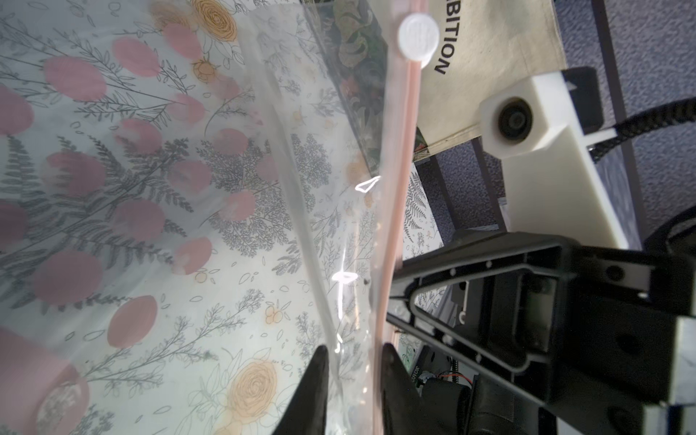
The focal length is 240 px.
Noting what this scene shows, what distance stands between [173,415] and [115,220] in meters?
0.121

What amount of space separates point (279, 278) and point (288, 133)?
5.59 inches

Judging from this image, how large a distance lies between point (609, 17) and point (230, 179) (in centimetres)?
50.3

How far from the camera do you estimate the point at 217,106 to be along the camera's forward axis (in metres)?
0.212

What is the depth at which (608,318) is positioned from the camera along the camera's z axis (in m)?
0.093

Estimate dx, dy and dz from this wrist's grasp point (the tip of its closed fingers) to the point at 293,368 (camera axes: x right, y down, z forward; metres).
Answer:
(-0.052, 0.078, 0.123)

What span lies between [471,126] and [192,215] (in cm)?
29.7

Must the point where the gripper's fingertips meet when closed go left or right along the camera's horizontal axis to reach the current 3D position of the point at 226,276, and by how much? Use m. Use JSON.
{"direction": "left", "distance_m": 0.098}

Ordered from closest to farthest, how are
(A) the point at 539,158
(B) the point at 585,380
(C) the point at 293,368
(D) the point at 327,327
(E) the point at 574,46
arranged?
(B) the point at 585,380 → (A) the point at 539,158 → (C) the point at 293,368 → (D) the point at 327,327 → (E) the point at 574,46

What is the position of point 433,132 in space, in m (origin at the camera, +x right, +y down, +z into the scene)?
(0.103, -0.098, 0.308)

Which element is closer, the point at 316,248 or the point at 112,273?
the point at 112,273

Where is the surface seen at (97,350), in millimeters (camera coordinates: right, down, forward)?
(-143, 71, 137)

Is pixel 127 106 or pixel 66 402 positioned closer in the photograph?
pixel 66 402

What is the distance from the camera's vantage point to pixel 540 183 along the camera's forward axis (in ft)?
0.396

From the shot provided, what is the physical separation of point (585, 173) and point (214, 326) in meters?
0.235

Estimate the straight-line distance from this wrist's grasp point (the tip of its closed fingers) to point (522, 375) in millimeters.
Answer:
75

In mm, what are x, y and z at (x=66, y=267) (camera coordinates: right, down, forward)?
(-157, 27, 135)

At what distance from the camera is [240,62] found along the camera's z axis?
0.236 meters

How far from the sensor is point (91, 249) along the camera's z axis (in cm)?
14.3

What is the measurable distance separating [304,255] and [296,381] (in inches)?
4.15

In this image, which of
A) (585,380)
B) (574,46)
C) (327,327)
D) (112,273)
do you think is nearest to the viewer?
(585,380)

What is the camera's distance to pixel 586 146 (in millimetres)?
107

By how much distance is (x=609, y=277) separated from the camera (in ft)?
0.306

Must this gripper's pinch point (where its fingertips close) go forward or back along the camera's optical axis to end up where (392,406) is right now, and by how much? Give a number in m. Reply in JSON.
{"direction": "back", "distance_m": 0.029}

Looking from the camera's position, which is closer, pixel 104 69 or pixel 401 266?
pixel 401 266

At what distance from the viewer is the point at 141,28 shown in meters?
0.181

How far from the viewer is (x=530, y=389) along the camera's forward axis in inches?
4.11
